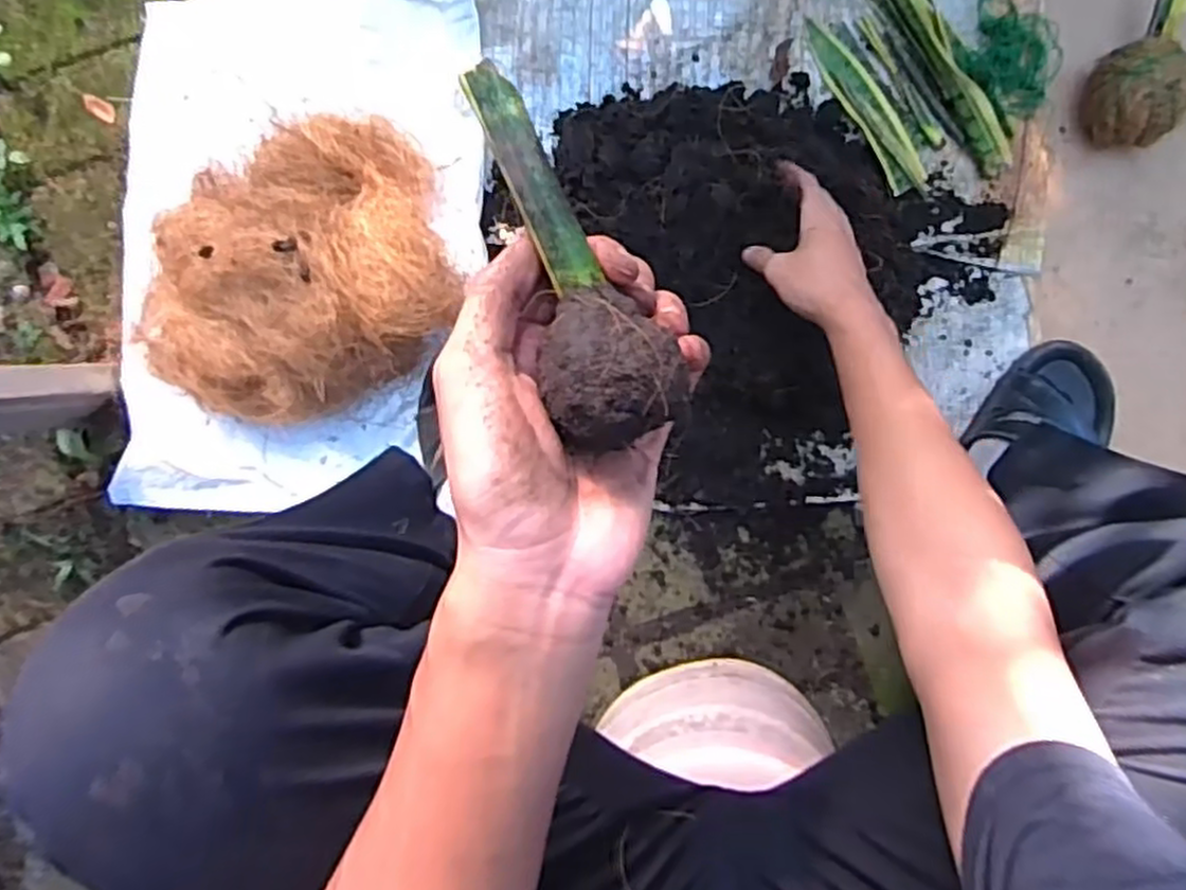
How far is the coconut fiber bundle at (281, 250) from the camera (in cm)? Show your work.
Opposite edges: (145, 292), (464, 292)
True size ≈ 28.9 cm
Size in pixels = 464 - 145 = 319 px
Focal length ≈ 790 px
Distance from the camera = focal length · true size / size in pixels = 790 · 28.9 / 319 = 71.6 cm
